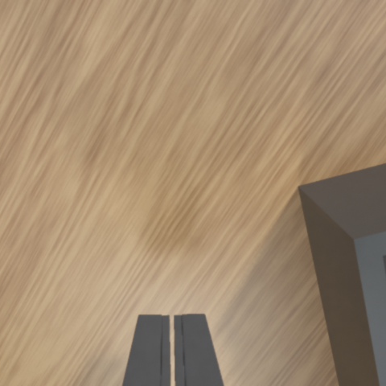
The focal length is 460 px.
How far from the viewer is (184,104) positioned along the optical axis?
0.14m

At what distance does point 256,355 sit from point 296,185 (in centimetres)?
6.4

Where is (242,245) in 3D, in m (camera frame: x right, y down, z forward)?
(0.016, 0.018, 0.155)

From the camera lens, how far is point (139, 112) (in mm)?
141

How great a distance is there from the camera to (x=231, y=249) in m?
0.15

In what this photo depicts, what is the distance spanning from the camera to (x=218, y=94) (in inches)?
5.53

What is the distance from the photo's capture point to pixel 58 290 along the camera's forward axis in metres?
0.16

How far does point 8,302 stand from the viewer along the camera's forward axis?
0.511ft

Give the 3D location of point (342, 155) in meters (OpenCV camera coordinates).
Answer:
(0.047, -0.012, 0.148)

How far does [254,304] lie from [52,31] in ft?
0.36

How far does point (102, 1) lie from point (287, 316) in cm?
11.9

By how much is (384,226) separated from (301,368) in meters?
0.08

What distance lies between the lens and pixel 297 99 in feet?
0.47

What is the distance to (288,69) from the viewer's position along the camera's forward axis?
0.14 meters

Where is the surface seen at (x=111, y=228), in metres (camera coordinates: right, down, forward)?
(-0.027, 0.012, 0.151)

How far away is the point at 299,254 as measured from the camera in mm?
157
